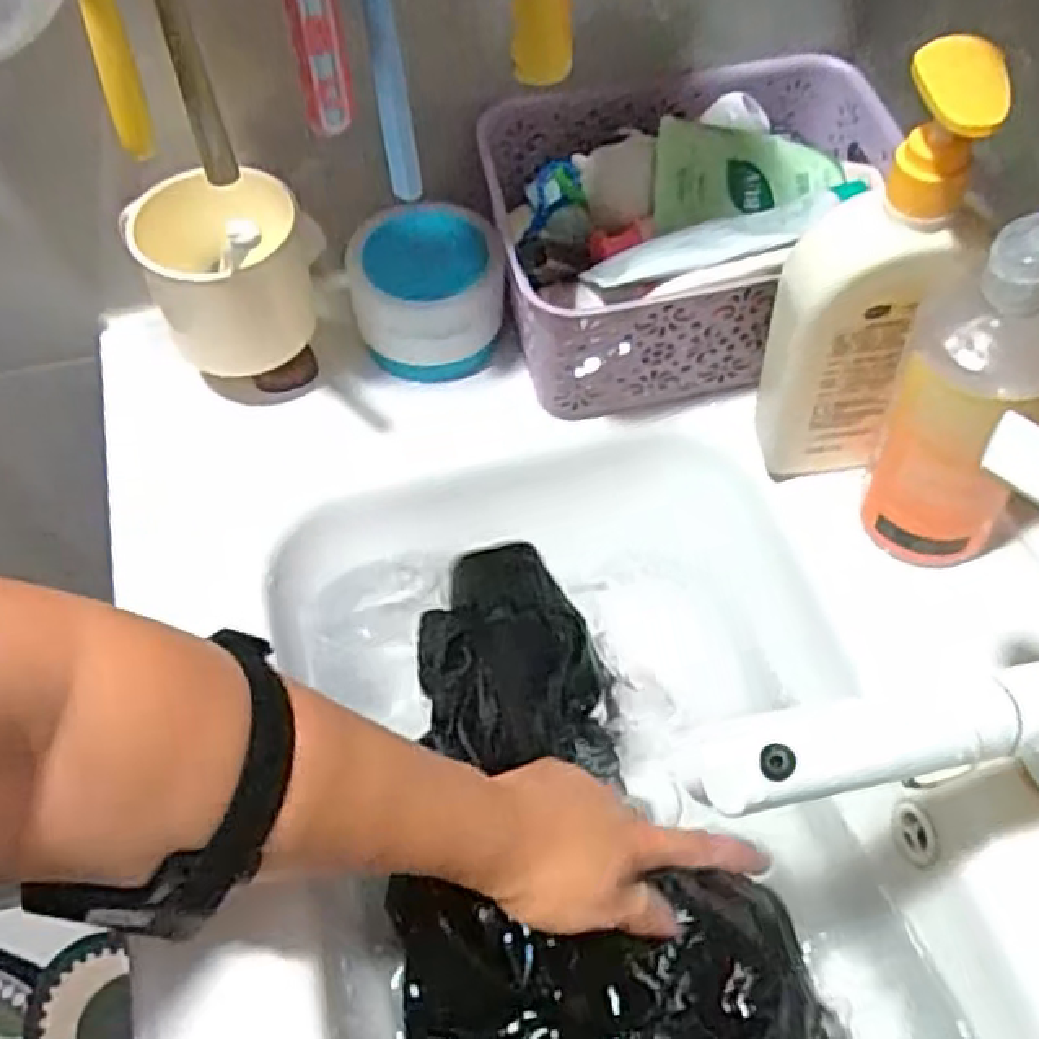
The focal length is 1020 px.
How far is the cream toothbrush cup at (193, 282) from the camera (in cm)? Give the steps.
Edges: (241, 167), (240, 378)
True size ≈ 11.4 cm
Size in pixels = √((241 − 240)² + (378 − 167)²) = 211 px
Depth = focal length × true size / size in pixels = 1020 × 11.4 / 211 = 55.1 cm
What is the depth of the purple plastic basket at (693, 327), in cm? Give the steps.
Edges: (490, 202), (900, 140)
True size ≈ 24.4 cm
Size in pixels = √((900 − 490)² + (202 − 140)²) = 415 px
Depth = focal length × true size / size in pixels = 1020 × 24.4 / 415 = 60.0 cm
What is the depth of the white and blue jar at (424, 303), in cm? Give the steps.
Edges: (424, 202), (424, 382)
True size ≈ 10.6 cm
Size in pixels = 382 − 202 = 180 px
Depth = focal length × true size / size in pixels = 1020 × 10.6 / 180 = 60.1 cm
